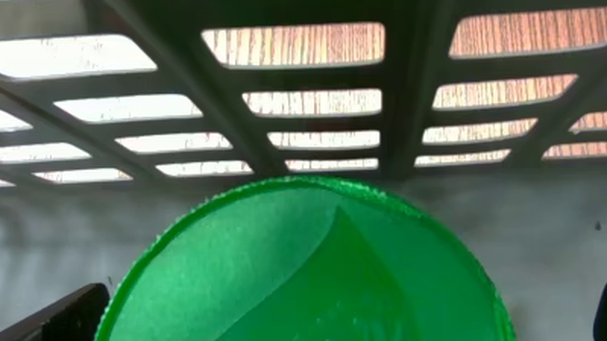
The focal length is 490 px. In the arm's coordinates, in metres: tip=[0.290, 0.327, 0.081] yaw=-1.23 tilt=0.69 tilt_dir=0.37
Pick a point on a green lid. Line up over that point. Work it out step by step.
Green lid: at (307, 302)
Going straight down, the gripper lands at: (352, 311)
Offset right in the image ~ -0.006 m
Offset up in the image ~ 0.003 m
Image right, in the arm's axes = (cos(yaw), sin(yaw)) = (cos(-1.23), sin(-1.23)) = (0.334, -0.942)
Image up, in the arm's axes = (-sin(yaw), cos(yaw)) = (0.942, 0.334)
Move = offset right * image right + offset up * image up = -0.006 * (0.334, -0.942) + 0.003 * (0.942, 0.334) = (0.001, 0.007) m
New position = tip + move = (0.290, 0.327) + (0.001, 0.007) = (0.291, 0.334) m
Length of the move = sqrt(0.001**2 + 0.007**2) = 0.007 m
Lined up before moving (within 0.02 m)? 0.007 < 0.02, so yes
